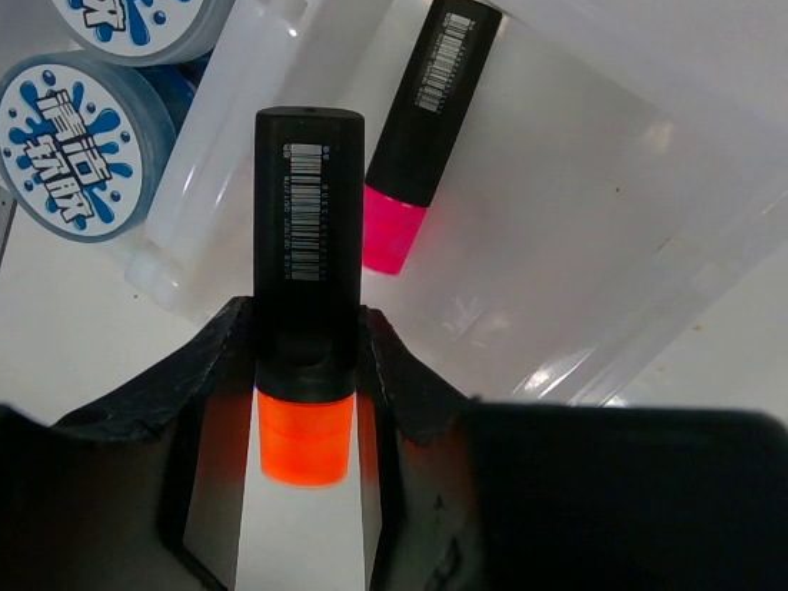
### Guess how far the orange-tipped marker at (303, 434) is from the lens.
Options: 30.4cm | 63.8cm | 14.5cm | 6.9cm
14.5cm

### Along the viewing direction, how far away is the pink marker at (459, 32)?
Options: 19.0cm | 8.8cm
19.0cm

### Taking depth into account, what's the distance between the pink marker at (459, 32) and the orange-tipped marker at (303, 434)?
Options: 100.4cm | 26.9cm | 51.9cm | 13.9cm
13.9cm

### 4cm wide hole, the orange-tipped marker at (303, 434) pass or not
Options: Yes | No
Yes

